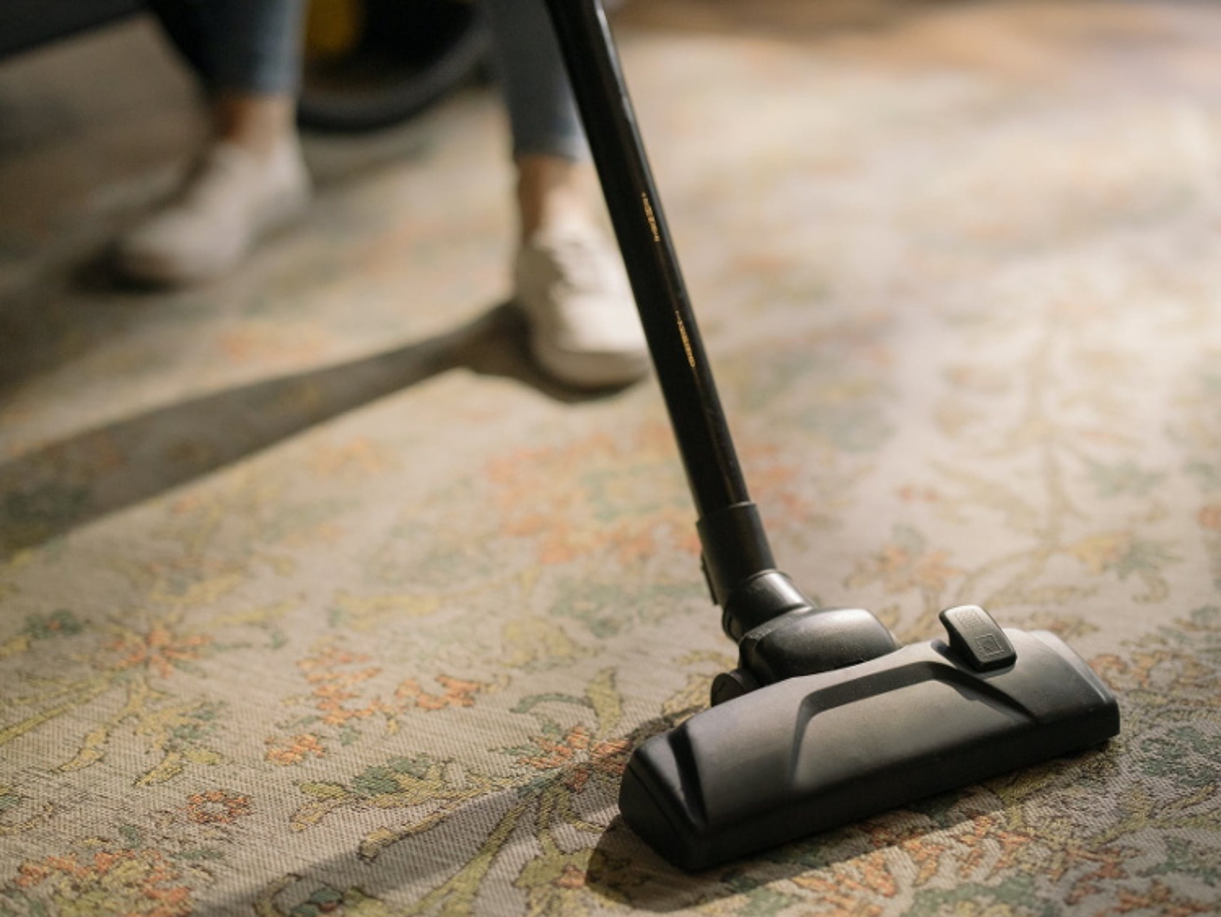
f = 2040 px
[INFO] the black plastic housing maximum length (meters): 0.26
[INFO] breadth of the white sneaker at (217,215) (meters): 0.09
